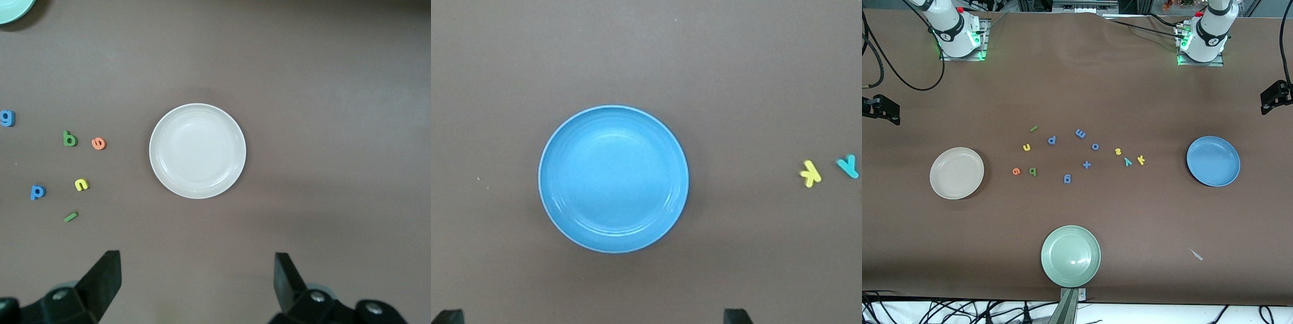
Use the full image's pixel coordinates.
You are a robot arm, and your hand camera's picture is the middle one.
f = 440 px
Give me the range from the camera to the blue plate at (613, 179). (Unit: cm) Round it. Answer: 59 cm.
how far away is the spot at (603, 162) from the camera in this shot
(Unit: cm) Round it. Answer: 59 cm.
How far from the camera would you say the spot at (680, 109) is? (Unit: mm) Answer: 588 mm.
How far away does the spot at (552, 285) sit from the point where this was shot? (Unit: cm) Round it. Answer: 62 cm.
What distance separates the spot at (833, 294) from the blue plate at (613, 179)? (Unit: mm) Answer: 346 mm.
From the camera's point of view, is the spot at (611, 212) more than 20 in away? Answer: Yes.
